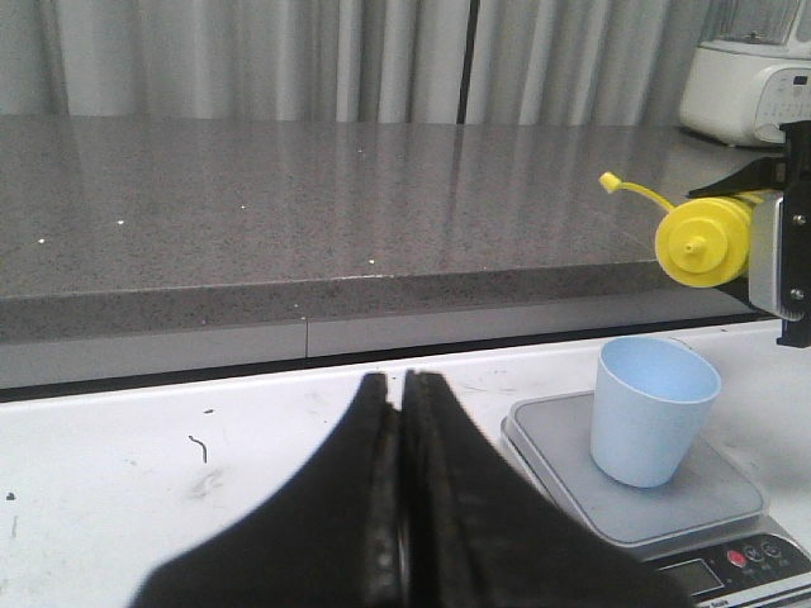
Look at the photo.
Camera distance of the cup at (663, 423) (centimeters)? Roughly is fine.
Maybe 39 centimeters.

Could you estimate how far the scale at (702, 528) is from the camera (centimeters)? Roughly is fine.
Roughly 40 centimeters from the viewpoint.

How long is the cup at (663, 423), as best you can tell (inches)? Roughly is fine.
It comes to about 4 inches.

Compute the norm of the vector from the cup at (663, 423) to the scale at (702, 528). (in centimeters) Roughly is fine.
Roughly 8 centimeters in a straight line.

